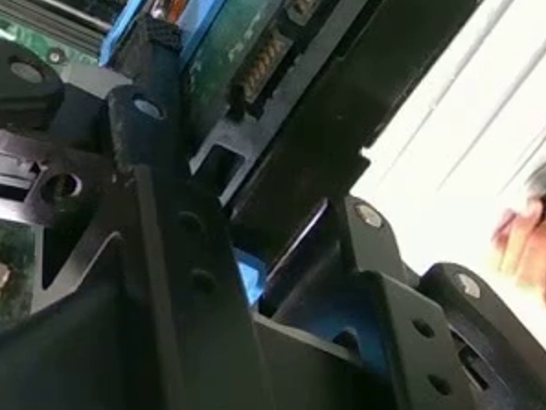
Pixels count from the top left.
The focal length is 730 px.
Okay, the spot at [120, 124] versus the spot at [530, 177]: which one's closer to the camera? spot at [120, 124]
camera to the spot at [17, 107] distance pls
Give it in centimeters. Leave out the unit. 9.7
What depth would a depth sensor at the camera report for the spot at [250, 232] in centimeters? Leave out the unit. 12.9
Find the depth of the spot at [489, 274]. Give it in centimeters. Leave out the unit. 55.8
Tell me the distance from the viewpoint to the spot at [179, 140]. Give it in centimeters. Leave out the unit. 11.5
